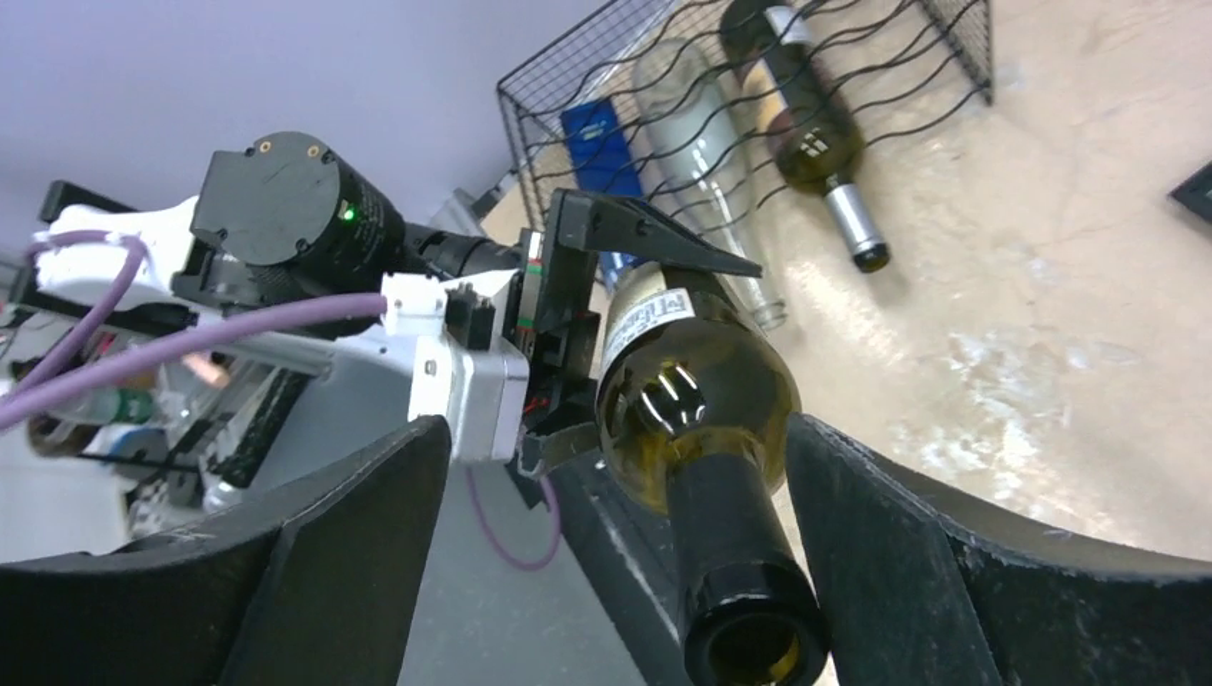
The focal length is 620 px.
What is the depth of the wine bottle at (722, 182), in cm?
56.5
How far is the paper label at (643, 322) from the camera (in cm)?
23.6
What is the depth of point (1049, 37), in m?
0.504
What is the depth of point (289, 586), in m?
0.075
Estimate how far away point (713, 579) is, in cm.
12.1
